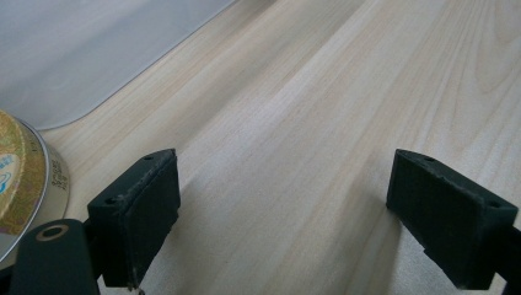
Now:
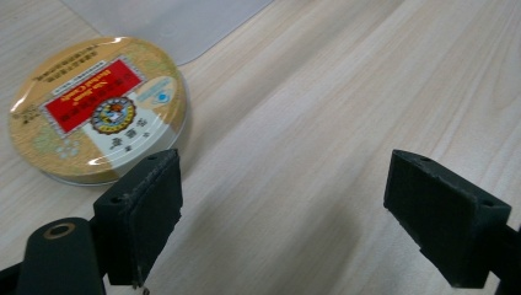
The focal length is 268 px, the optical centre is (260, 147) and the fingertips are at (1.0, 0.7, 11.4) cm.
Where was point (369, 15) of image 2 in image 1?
[308, 38]
